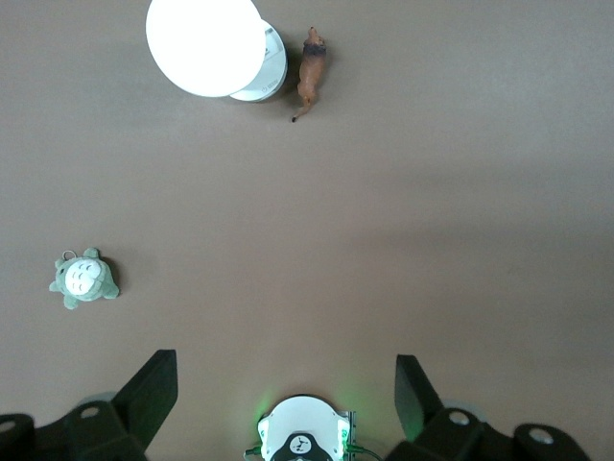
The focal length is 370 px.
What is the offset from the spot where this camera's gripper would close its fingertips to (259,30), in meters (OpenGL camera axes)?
(-0.041, 0.270, -0.212)

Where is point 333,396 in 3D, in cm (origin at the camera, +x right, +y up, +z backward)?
(4.8, -32.8, -75.4)

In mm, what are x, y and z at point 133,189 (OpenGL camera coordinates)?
(-304, 78, -640)

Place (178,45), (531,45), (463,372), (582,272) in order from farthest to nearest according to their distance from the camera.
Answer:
(463,372)
(582,272)
(531,45)
(178,45)

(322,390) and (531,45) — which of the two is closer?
(531,45)

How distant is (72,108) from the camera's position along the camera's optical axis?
60.3cm

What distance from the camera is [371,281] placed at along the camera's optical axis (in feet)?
2.232

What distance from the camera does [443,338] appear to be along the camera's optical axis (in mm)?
712

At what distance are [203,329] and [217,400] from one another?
16.6cm

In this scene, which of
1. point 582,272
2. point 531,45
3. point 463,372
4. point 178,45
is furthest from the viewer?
point 463,372

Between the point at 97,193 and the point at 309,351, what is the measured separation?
0.482 m

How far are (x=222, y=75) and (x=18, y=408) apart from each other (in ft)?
2.756

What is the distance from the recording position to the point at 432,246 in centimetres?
65.9

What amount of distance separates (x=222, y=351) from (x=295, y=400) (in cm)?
17.7

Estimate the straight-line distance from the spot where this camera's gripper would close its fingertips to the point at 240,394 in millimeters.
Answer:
661

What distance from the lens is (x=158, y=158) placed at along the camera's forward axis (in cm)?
62.4

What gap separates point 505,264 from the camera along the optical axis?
667 mm

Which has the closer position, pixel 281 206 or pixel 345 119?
pixel 345 119

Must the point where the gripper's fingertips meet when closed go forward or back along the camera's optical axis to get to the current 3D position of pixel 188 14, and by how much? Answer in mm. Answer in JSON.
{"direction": "forward", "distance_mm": 192}

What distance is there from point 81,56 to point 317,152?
0.401 meters

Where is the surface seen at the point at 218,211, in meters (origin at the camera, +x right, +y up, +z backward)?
(-0.160, 0.040, -0.648)

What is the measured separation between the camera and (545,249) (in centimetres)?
65.8

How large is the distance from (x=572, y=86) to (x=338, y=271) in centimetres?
47.9

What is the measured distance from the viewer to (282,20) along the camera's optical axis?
0.562 m

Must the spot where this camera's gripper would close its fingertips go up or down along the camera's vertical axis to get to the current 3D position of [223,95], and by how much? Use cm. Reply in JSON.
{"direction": "up", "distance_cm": 20.5}

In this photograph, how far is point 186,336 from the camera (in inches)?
28.36

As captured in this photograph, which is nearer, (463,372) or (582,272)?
(582,272)
